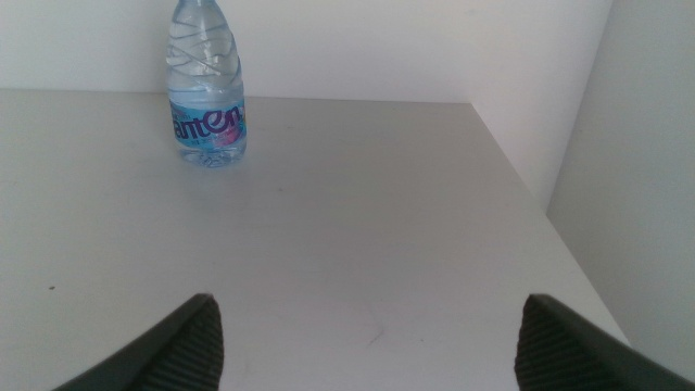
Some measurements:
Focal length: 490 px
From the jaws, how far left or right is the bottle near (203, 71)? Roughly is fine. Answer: 13 cm left.
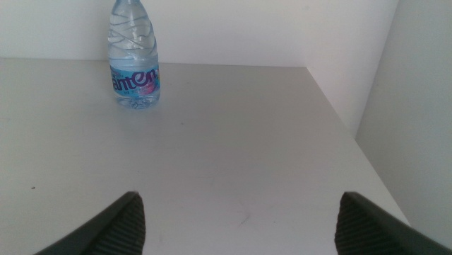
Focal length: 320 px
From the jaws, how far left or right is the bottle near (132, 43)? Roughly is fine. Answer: 13 cm left.
